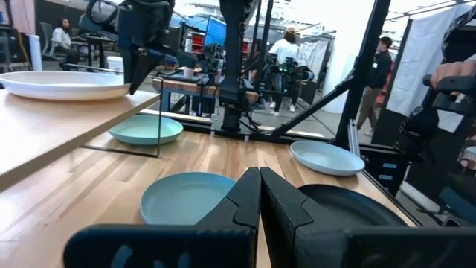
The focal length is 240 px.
**To place the black plate @ (362, 212) at the white plate @ (52, 86), which direction across the image would it travel, left or right?
A: left
B: right**
A: left

**If you start at the black plate @ (362, 212) and move toward the white plate @ (52, 86) in the picture, do you go down or up?
A: down
B: up**
B: up

**Would the gripper's fingertips be past the white plate @ (52, 86) after a 400 millimeters push forward?
A: No
B: Yes**
B: Yes

